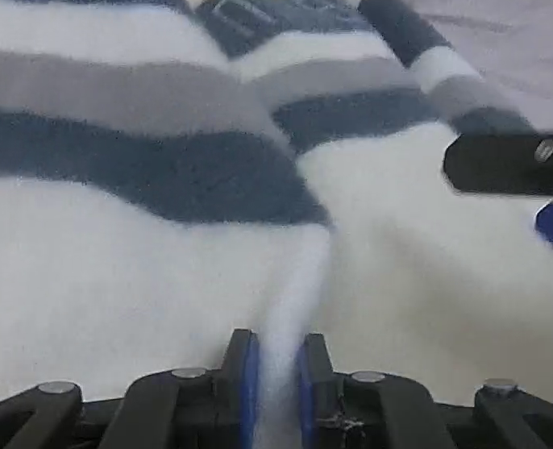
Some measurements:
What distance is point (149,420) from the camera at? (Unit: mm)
88mm
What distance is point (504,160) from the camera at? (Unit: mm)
171mm
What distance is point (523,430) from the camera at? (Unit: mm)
82mm
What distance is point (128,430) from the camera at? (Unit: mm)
84mm
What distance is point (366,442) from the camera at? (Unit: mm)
100mm
